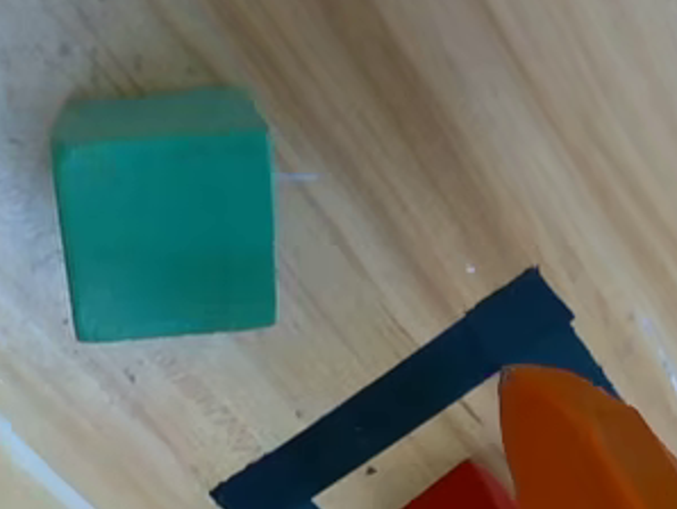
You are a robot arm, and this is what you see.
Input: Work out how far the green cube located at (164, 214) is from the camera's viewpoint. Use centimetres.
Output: 16.6
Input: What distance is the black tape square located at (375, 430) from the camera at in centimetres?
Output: 24.1
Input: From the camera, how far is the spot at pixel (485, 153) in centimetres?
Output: 22.0
